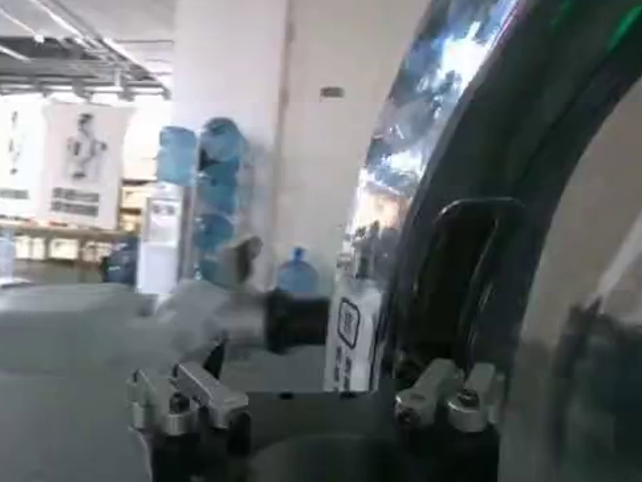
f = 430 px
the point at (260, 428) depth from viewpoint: 13.0 centimetres
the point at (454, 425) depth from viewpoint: 13.6 centimetres
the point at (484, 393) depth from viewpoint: 14.1 centimetres
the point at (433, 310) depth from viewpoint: 17.7 centimetres
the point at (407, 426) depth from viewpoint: 13.4 centimetres
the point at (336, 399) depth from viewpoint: 14.8 centimetres
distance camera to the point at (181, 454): 11.6 centimetres
